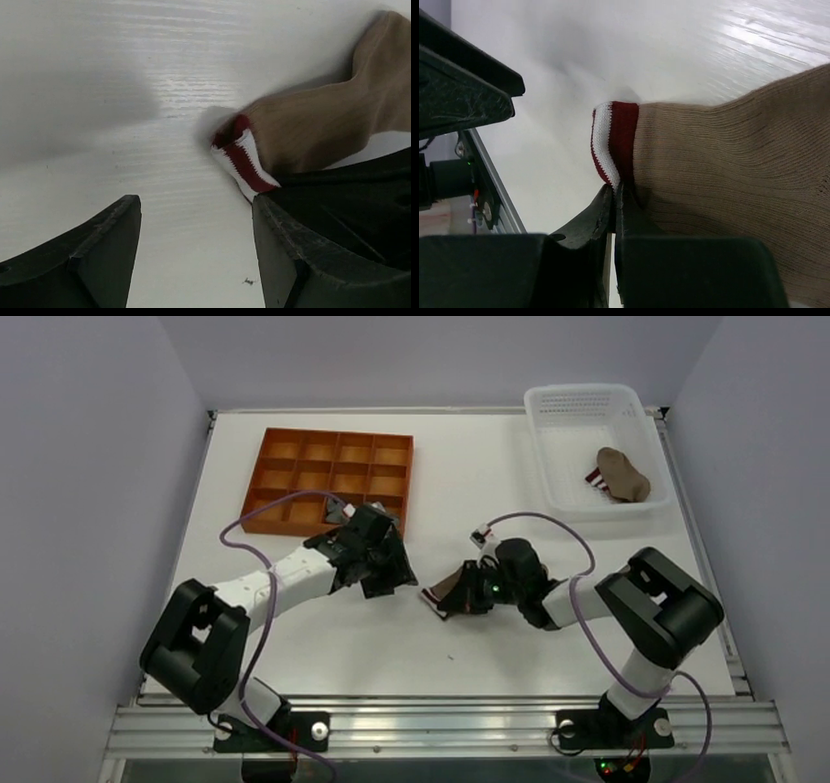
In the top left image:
(1) Quick check: how far is the red-white cuff near column 239, row 154 from the surface at column 74, row 110? No need to be exact.
Solution: 9 cm.
(2) The surface at column 36, row 185 is how far from the surface at column 319, row 32? No need to be exact.
Solution: 17 cm.
(3) Kindly provide the distance between the surface at column 392, row 91 and the surface at column 98, row 51. No need to be exact.
Solution: 19 cm.
(4) Depth to the red-white cuff near column 239, row 154, please. No need to be exact.
Solution: 20 cm.
(5) Report the depth value at the surface at column 98, row 51. No need to be exact.
Solution: 15 cm.
(6) I'd like the distance from the camera to the surface at column 74, row 110. No need to be exact.
Solution: 16 cm.
